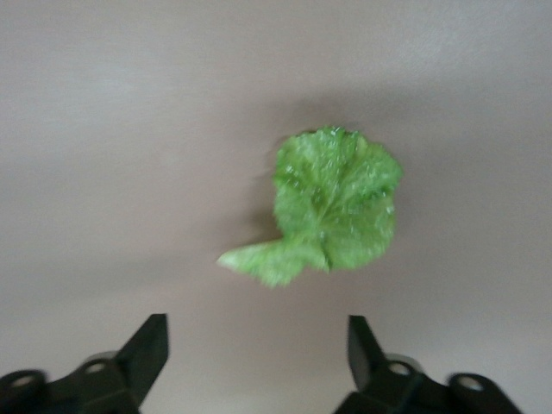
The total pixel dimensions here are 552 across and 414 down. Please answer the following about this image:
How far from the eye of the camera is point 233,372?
1.102ft

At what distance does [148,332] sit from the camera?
134 millimetres

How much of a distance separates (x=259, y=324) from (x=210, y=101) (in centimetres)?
20.7

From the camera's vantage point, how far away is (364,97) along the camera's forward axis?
26.7 centimetres

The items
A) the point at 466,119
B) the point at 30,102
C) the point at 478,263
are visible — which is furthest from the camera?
the point at 478,263

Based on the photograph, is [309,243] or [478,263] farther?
[478,263]

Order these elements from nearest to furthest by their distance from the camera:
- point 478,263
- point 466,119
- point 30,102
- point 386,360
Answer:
point 386,360 < point 30,102 < point 466,119 < point 478,263

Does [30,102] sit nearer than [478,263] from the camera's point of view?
Yes

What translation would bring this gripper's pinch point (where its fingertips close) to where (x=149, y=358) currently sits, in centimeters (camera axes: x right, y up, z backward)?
(-4.2, 0.3, 3.1)

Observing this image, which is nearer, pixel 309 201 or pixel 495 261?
pixel 309 201

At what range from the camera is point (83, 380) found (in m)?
0.10

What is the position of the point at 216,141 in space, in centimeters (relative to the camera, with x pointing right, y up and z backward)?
(-5.0, 5.5, -26.6)

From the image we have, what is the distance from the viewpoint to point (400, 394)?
96 millimetres

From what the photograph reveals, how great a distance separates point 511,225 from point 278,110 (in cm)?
24.6

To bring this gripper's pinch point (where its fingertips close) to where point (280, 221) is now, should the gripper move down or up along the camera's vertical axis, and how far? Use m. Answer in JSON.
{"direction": "up", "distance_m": 0.053}

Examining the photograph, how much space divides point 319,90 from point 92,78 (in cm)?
16.9

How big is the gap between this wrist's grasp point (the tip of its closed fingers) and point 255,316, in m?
0.16

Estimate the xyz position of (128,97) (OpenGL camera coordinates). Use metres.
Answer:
(-0.112, 0.085, -0.249)

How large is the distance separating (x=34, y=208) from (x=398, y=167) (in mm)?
297

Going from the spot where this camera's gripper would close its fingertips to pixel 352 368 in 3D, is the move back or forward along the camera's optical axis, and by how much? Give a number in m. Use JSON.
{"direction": "back", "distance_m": 0.020}

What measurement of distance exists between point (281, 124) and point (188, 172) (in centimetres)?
8.4

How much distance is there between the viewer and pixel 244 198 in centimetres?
28.3

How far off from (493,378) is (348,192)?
293 millimetres

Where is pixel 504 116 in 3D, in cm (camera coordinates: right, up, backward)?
(19.2, 8.1, -28.2)

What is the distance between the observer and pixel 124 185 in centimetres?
26.9

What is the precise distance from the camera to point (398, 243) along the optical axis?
31.0 centimetres

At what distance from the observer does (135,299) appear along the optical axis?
301mm
